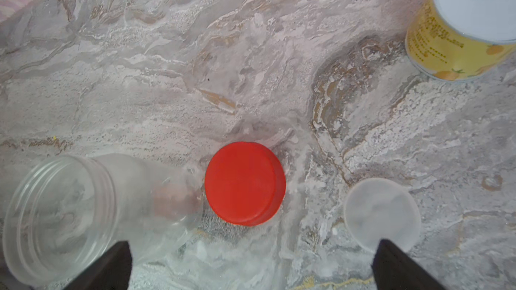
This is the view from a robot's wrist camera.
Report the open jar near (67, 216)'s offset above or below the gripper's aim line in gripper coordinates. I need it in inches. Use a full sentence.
In the tool frame, the vertical correction needed to align with the open jar near (67, 216) is 1.0 in down.
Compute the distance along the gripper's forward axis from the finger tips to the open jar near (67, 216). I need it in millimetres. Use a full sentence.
The approach depth from the fingertips to the open jar near (67, 216) is about 40 mm.
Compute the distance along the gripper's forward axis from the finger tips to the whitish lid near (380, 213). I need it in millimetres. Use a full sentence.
The approach depth from the fingertips to the whitish lid near (380, 213) is about 86 mm.
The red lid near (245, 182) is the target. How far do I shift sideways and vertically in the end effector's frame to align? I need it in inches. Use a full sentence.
In gripper coordinates, pointing the fingers straight at the red lid near (245, 182) calls for a shift of 0.2 in to the left and 2.2 in down.
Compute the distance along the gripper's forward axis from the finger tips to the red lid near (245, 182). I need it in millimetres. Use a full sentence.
The approach depth from the fingertips to the red lid near (245, 182) is about 102 mm.
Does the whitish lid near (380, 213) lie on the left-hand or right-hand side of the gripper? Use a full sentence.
Relative to the gripper, the whitish lid near (380, 213) is on the right.
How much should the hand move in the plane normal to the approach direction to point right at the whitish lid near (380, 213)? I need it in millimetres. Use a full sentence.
To line the gripper up with the whitish lid near (380, 213) in its own frame, it should move 106 mm to the right and 70 mm down.
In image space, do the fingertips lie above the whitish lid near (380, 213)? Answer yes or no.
No.
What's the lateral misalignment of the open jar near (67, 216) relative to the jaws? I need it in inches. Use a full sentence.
The side offset from the fingertips to the open jar near (67, 216) works out to 4.2 in to the left.
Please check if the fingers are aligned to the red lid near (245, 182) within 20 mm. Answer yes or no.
No.
